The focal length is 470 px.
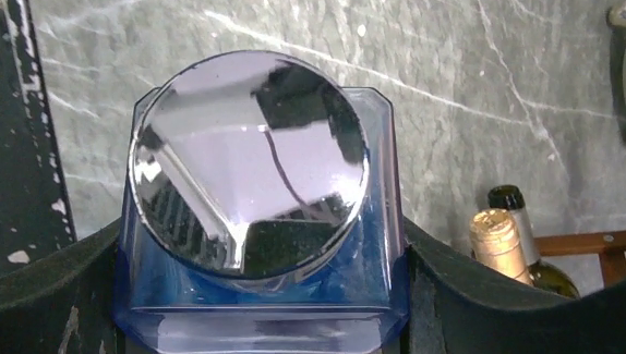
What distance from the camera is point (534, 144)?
1.571 ft

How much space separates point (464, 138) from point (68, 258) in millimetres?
393

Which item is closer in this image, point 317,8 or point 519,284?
point 519,284

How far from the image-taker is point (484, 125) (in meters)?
0.44

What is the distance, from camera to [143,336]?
0.351 feet

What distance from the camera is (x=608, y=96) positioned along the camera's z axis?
0.50m

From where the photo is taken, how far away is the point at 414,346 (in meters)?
0.10

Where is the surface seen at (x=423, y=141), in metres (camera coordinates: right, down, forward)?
(0.096, -0.032, 0.418)

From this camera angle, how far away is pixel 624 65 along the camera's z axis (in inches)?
18.40

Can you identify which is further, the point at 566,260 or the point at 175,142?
the point at 566,260

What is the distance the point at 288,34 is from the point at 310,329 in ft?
0.87

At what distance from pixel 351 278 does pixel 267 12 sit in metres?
0.26

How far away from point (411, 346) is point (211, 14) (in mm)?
266

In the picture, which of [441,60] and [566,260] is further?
[566,260]

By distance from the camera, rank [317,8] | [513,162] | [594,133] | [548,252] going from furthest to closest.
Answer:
[594,133]
[513,162]
[548,252]
[317,8]

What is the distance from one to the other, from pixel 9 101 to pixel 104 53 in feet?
0.20

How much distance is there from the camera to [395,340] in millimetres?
114

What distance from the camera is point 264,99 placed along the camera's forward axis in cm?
9.6

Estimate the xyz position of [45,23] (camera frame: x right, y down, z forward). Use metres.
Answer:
(-0.159, -0.091, 0.267)

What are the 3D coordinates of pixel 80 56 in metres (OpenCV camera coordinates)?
(-0.144, -0.075, 0.281)

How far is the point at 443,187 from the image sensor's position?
44.5 centimetres

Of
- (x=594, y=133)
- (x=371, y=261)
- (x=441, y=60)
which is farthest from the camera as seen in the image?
(x=594, y=133)

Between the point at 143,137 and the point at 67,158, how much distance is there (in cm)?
23.8
